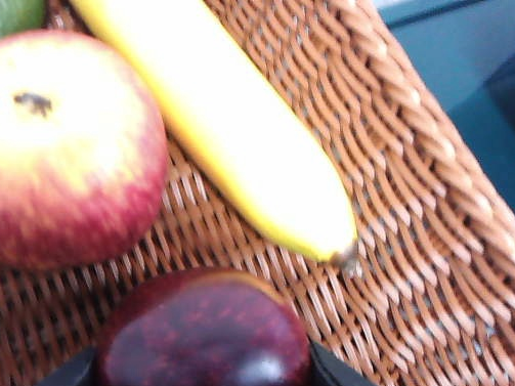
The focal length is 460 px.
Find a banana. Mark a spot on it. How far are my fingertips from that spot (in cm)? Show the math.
Where the fingertips would meet: pixel (207, 358), depth ≈ 12.3 cm
Banana: pixel (228, 133), depth ≈ 15.7 cm
Ahead = object depth - fingertip depth = 15.7 - 12.3 = 3.4 cm
Right of the fingertips ≈ 0.7 cm
Down from the fingertips ≈ -6.8 cm
Distance = sqrt(ahead^2 + right^2 + down^2) = sqrt(3.4^2 + 0.7^2 + (-6.8)^2) = 7.6 cm
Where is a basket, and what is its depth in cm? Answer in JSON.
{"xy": [442, 276], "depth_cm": 15.3}
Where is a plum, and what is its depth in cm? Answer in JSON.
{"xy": [206, 376], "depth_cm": 10.0}
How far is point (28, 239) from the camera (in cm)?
12.5
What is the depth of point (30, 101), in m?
0.122
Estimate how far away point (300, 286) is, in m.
0.183
